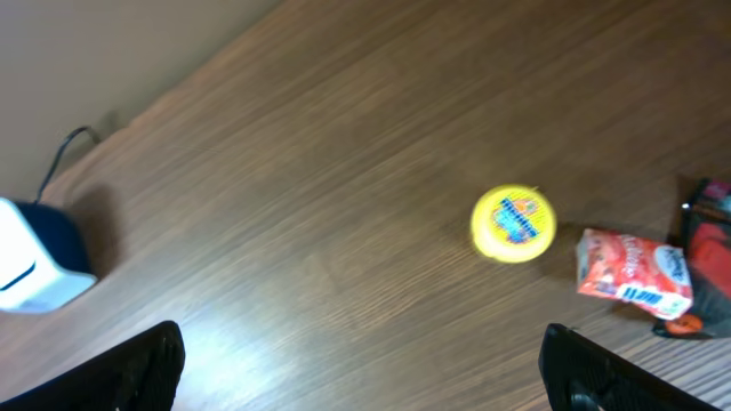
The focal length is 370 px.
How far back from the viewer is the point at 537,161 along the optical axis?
354 millimetres

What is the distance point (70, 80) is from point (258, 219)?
0.27 meters

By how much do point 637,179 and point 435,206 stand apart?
0.18 metres

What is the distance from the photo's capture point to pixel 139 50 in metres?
0.43

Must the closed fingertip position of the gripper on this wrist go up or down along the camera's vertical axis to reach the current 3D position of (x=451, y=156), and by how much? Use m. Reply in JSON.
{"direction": "up", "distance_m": 0.083}

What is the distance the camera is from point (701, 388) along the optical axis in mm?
293

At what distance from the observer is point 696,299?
0.936ft

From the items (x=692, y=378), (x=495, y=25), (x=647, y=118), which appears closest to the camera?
(x=692, y=378)

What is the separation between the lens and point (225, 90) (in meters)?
0.46

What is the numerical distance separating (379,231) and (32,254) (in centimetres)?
38.2

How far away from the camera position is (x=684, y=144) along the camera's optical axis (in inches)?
12.80

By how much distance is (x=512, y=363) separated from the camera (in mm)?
329

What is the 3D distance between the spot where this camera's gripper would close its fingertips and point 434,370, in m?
0.28

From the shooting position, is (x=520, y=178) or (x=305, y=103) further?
(x=305, y=103)

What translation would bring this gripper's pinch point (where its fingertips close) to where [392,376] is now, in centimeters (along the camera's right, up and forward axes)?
(2.9, -13.0, 25.8)

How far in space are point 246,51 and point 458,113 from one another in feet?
0.90

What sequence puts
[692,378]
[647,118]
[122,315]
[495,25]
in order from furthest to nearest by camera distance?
[122,315] → [495,25] → [647,118] → [692,378]

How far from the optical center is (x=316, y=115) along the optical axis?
1.379 ft

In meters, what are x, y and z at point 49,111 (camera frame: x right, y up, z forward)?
(-0.371, 0.111, 0.436)

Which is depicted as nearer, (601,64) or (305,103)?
(601,64)

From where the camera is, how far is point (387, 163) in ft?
1.28

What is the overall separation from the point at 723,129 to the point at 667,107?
0.04m

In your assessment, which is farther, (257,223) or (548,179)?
(257,223)

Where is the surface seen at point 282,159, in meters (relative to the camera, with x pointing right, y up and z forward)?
(-0.090, 0.051, 0.422)

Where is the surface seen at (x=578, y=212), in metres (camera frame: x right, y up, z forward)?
(0.198, -0.008, 0.337)

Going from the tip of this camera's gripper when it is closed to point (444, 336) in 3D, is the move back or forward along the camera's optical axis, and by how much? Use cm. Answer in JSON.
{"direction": "forward", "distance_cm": 25.3}

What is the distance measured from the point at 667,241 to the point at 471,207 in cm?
16.6
